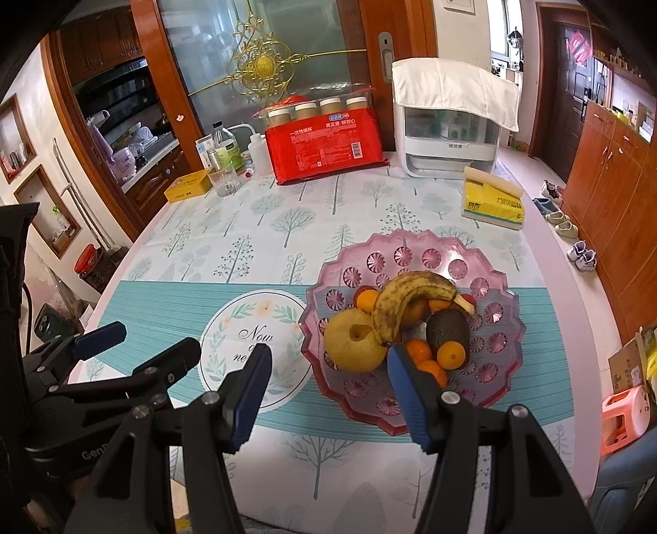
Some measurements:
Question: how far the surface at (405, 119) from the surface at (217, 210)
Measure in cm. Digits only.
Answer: 52.0

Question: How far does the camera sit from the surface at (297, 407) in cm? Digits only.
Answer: 29.2

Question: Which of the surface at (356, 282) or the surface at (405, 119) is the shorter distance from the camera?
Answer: surface at (356, 282)

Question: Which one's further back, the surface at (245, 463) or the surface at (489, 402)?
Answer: surface at (245, 463)

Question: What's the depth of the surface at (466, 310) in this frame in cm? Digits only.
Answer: 27.3

